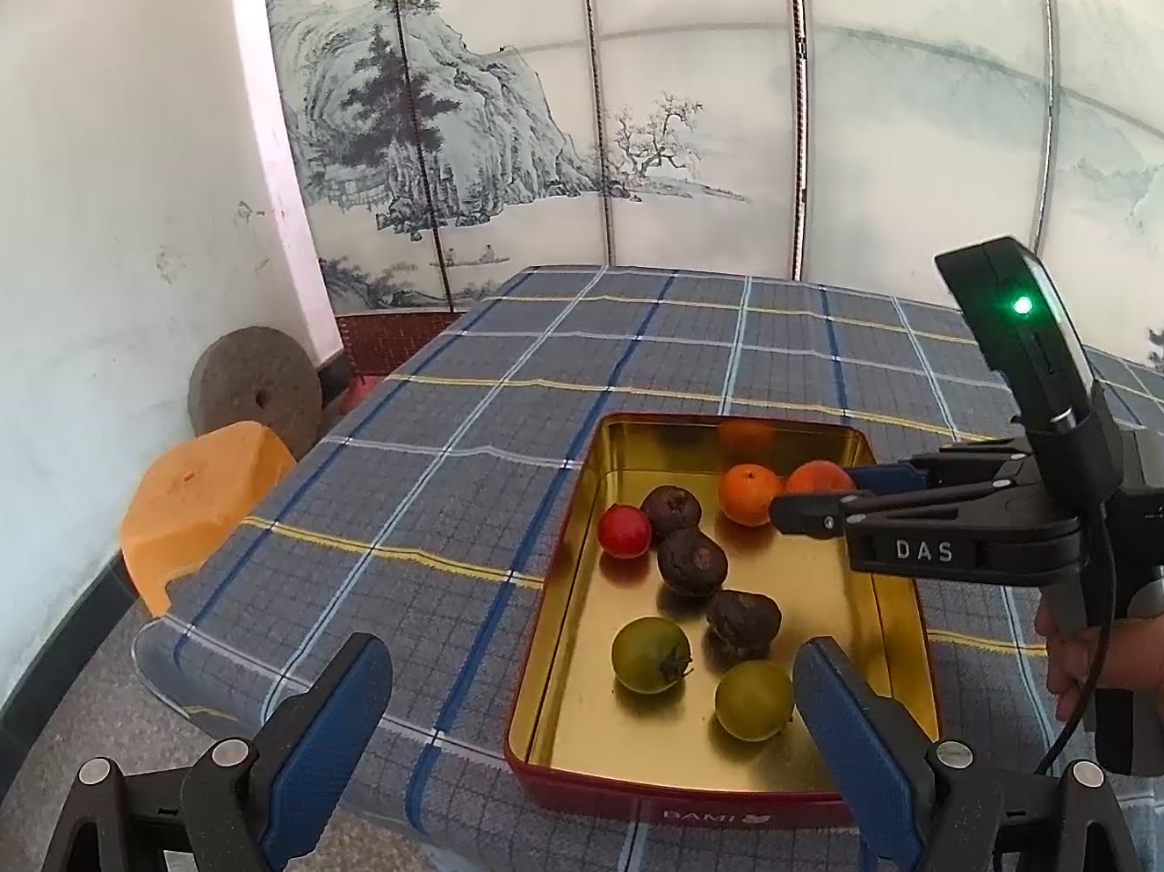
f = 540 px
### The red fruit near [624, 529] less wide than 1.9 centimetres? Answer in JSON.
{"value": false}

### Give me the range from the camera to the gold tin tray near [575, 728]. (Unit: centimeters) Answer in JSON.
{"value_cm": 23.9}

### How far apart, point to point, are the red fruit near [624, 529] and the gold tin tray near [575, 728]? (Unit: centimeters) Answer in JSON.
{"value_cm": 11.4}

### Determine whether the orange plastic stool near [194, 493] or the red fruit near [624, 529] is closer to the camera. Answer in JSON.
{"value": "red fruit"}

